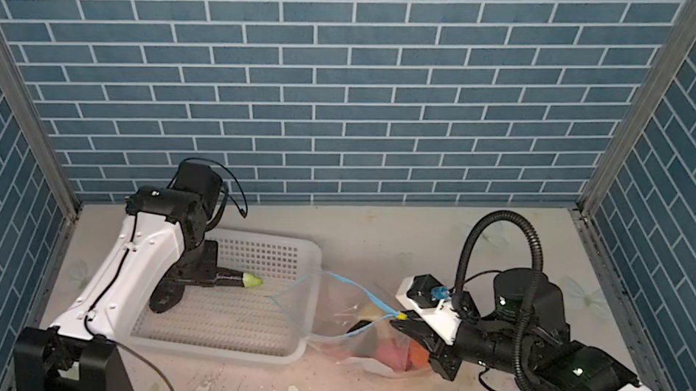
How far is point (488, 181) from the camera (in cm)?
122.5
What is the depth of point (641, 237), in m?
1.087
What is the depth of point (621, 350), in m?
1.019
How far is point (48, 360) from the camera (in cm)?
52.8
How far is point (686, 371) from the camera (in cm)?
97.2
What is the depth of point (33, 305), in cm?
111.9
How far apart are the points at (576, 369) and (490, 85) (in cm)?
65.7
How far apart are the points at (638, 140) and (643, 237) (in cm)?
19.8
